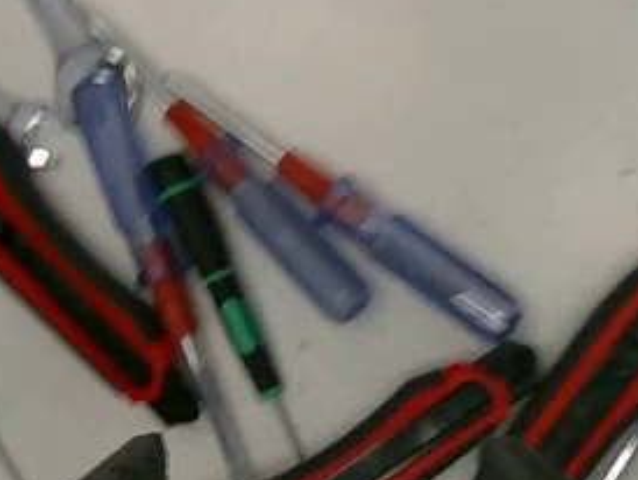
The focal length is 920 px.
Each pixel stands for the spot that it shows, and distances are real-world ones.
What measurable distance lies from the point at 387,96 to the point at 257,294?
8.8 cm

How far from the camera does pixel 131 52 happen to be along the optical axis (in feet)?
1.182

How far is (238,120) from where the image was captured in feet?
1.150

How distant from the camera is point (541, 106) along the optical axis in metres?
0.331

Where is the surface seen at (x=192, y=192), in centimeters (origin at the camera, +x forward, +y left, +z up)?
(33.9, 4.6, 1.7)

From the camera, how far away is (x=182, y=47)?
14.06 inches

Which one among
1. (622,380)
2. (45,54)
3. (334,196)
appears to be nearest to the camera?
(622,380)

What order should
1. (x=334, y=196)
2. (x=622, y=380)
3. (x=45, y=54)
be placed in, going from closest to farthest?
(x=622, y=380) < (x=334, y=196) < (x=45, y=54)

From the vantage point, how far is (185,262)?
34.7cm

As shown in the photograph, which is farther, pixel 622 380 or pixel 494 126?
pixel 494 126

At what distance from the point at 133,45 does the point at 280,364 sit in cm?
13.5

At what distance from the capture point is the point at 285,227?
0.334 meters

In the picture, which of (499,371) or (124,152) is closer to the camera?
(499,371)

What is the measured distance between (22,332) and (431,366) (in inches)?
6.43

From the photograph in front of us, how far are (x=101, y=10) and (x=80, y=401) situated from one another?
15.3 cm

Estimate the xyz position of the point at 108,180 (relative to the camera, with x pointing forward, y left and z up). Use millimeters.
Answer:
(347, 79, 22)

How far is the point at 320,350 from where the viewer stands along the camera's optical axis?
13.46 inches

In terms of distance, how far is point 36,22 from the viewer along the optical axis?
369 mm

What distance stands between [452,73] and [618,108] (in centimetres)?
6.0

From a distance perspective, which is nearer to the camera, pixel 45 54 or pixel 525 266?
pixel 525 266

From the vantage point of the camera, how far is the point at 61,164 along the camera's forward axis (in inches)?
14.30

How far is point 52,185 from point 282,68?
101 mm

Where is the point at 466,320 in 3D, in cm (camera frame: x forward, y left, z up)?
(32.7, -5.3, -2.9)
